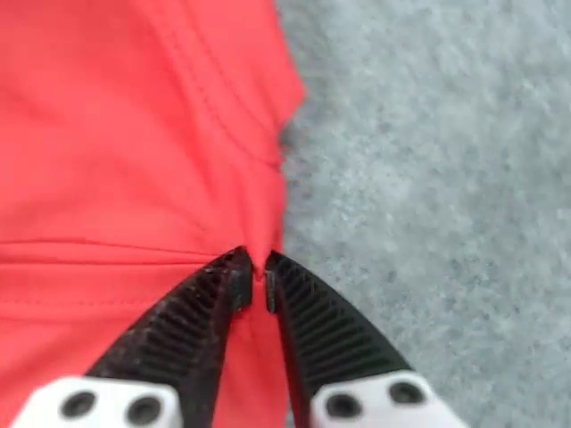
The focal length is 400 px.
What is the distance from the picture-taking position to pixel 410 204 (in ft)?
0.445

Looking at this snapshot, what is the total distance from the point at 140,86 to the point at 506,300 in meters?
0.141

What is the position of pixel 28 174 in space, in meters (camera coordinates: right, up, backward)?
(-0.070, 0.009, -0.113)

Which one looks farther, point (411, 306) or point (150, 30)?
point (411, 306)

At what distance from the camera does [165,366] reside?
8.4 centimetres

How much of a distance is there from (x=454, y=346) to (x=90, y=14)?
0.157 meters

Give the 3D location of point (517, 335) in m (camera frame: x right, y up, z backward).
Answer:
(0.087, -0.047, -0.149)

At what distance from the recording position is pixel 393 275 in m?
0.139

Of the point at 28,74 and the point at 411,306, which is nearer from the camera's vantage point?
the point at 28,74

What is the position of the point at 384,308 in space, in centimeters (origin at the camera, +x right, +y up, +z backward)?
(3.6, -3.5, -14.1)

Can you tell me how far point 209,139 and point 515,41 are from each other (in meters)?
0.103

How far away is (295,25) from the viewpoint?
4.82 inches

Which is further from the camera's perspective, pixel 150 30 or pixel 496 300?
pixel 496 300

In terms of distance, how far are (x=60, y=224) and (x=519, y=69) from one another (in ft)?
0.494

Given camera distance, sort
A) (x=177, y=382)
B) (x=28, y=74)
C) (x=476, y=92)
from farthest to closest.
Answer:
(x=476, y=92)
(x=28, y=74)
(x=177, y=382)

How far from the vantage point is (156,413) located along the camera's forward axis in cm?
7.3

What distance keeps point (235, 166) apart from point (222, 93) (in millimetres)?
21

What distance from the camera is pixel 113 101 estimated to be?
11.3 centimetres

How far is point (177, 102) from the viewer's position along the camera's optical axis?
0.115 metres

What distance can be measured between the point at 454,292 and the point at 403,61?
80mm

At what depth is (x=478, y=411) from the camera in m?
0.152

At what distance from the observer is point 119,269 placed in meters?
0.121

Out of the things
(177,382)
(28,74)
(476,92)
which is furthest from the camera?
(476,92)
